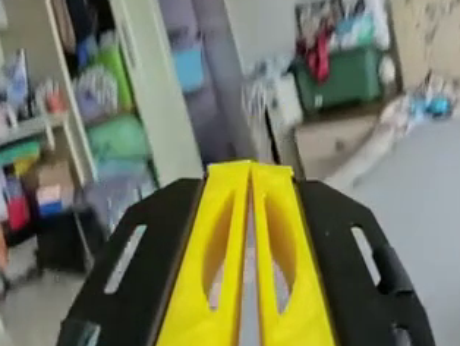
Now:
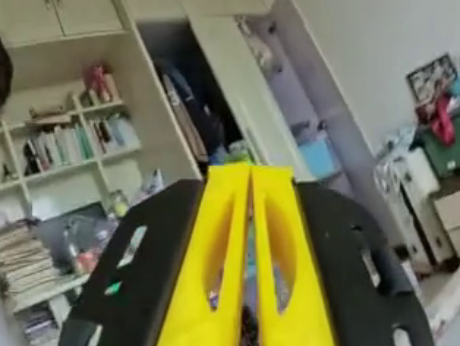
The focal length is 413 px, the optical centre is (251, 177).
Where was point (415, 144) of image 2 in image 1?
[287, 72]
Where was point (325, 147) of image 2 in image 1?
[199, 57]
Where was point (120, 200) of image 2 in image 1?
out of view
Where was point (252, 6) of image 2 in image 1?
out of view
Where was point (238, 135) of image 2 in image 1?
[110, 26]
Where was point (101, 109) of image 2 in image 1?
out of view
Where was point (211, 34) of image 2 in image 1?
out of view
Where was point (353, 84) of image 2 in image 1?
[240, 0]
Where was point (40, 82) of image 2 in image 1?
out of view
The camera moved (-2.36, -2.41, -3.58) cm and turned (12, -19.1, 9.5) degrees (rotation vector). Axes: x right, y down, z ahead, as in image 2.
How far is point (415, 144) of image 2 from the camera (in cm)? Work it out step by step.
Match in image 1: (287, 72)
Lens distortion: too large to triangulate
Depth ≈ 240.0 cm
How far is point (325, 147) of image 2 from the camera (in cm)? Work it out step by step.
Match in image 1: (199, 57)
Lens distortion: small
With the camera's turn undone = (199, 57) rotated by (-12, 19.1, -9.5) degrees = (326, 145)
Disparity in y = 145 - 147 = -2 px, too small to triangulate
Depth ≈ 320.4 cm
